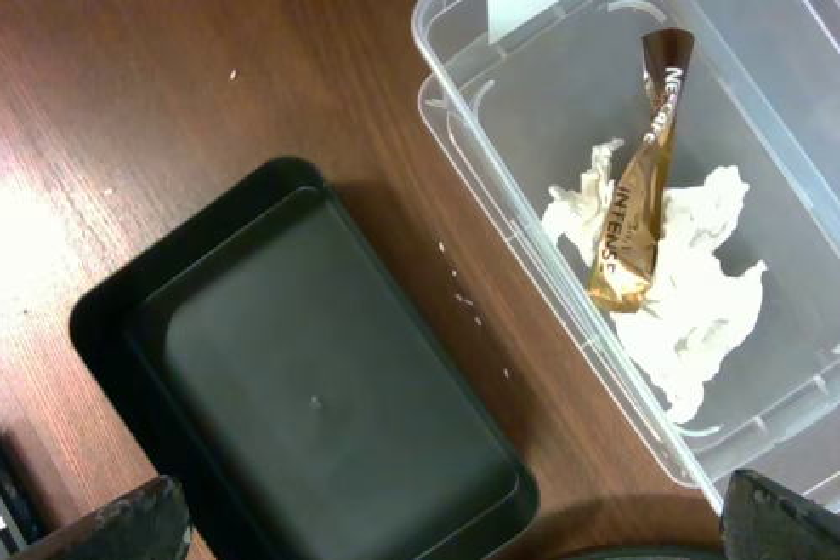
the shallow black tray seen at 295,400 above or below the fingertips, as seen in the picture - above
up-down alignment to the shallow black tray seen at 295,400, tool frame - down: 5.8 inches
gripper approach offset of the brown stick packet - 9.4 inches
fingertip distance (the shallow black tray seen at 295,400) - 11.7 inches
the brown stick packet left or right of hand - right
